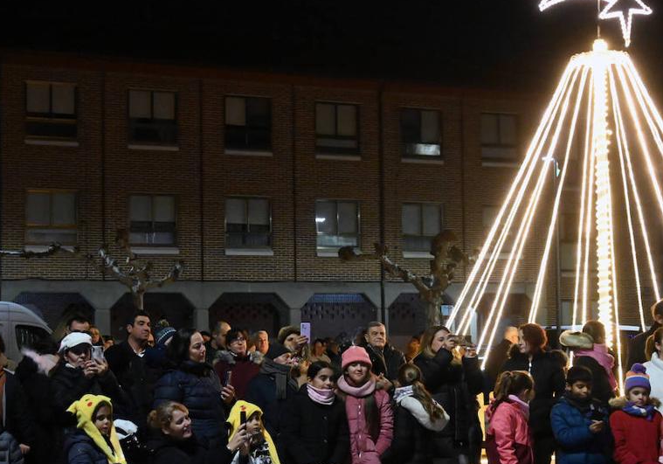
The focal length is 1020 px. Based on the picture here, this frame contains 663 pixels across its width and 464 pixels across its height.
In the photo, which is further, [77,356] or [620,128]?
[620,128]

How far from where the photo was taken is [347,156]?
32581mm

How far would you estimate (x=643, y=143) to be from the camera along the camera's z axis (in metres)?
10.9

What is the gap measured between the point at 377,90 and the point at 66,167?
10233mm

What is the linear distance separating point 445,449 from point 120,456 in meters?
2.84

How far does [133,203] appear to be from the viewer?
99.5 feet

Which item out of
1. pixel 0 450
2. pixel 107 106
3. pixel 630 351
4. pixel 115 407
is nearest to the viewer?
pixel 0 450

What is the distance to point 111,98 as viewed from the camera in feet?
99.6

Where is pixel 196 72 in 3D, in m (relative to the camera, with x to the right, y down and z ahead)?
(-4.13, -4.87, 31.23)

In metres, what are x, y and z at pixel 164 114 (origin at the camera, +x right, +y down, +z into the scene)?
(-5.09, -3.57, 30.92)

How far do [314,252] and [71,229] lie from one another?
24.5 ft

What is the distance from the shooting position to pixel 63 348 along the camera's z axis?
8039 millimetres

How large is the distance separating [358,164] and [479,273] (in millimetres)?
5424

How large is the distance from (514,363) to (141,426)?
3.51m

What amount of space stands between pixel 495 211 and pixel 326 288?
647 cm

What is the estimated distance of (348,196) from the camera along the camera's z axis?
32402mm

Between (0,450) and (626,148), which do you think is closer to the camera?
(0,450)

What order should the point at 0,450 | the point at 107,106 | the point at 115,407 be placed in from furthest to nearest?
the point at 107,106 → the point at 115,407 → the point at 0,450

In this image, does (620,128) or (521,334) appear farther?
(620,128)

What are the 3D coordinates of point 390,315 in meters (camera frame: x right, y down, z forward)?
(1.92, 2.73, 33.49)

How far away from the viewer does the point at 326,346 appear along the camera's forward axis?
1261 centimetres

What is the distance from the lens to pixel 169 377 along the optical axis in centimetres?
797

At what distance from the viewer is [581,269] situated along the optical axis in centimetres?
3553
